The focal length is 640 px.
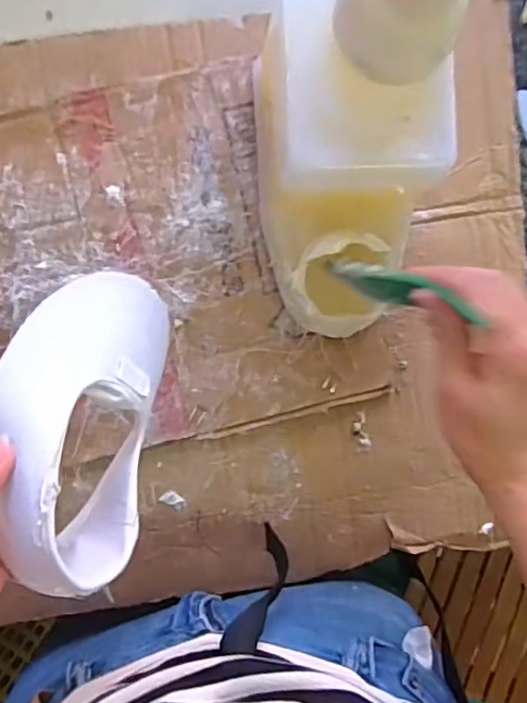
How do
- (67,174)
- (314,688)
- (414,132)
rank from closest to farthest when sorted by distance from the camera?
(314,688)
(414,132)
(67,174)

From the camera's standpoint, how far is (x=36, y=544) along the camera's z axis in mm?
294

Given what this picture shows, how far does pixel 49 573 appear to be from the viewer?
0.297 meters

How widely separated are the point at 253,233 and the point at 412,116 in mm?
149

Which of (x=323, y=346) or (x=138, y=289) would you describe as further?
(x=323, y=346)

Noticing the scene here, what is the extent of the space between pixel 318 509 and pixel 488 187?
0.285 m

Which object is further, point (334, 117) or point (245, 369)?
point (245, 369)

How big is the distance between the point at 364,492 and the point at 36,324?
30.5cm

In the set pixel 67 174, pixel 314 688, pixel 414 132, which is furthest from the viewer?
pixel 67 174

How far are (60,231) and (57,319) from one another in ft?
0.593

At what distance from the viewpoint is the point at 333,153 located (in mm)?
394

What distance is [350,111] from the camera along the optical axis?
1.284 ft

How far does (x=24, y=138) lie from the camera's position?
480mm

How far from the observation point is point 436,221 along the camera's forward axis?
515 millimetres

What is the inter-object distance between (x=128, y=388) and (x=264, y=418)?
0.175 meters

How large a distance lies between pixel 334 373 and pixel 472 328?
16.4cm

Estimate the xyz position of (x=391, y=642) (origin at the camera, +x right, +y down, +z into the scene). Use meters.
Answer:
(0.091, 0.207, 0.440)

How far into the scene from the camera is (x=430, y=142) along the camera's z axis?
15.46 inches

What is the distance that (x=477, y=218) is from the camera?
0.518 meters

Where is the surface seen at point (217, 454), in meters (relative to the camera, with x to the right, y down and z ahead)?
(-0.036, 0.083, 0.503)

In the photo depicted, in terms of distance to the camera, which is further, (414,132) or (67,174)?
(67,174)

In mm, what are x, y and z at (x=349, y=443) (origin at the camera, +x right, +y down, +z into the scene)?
(69, 76, 513)

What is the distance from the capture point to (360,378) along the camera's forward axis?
506 mm
